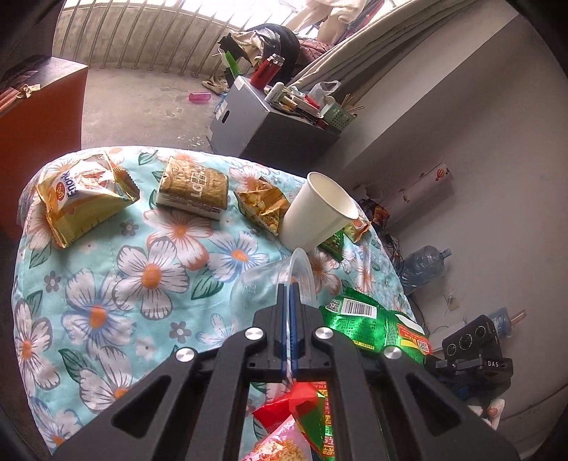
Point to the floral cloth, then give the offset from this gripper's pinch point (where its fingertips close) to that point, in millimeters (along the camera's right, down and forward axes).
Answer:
[106, 283], offset (-139, 1, -3)

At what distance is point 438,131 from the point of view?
4.137 ft

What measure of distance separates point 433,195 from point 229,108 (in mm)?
1554

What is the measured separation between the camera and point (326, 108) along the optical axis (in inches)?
39.58

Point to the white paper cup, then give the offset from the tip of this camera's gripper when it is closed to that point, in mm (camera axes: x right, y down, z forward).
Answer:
(319,212), offset (37, -62, 95)

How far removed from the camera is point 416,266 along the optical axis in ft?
4.56

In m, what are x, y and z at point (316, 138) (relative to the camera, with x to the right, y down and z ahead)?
(0.169, -0.527, 1.054)

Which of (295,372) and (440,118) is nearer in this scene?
(295,372)

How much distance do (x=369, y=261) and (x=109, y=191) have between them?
391mm

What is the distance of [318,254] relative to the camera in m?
0.30

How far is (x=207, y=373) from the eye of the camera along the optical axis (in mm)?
62

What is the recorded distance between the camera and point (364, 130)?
115.0 cm

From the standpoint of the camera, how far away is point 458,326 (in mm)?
1253

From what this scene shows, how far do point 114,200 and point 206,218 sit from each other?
0.10 meters

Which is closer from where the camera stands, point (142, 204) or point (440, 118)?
point (142, 204)

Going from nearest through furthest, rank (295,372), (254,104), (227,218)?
(295,372)
(227,218)
(254,104)

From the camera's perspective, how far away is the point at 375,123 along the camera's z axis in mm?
1097

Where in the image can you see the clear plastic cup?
(262,283)

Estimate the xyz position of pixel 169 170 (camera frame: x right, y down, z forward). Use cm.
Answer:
(-11.7, -7.0, 19.3)

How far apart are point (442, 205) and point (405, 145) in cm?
54.9
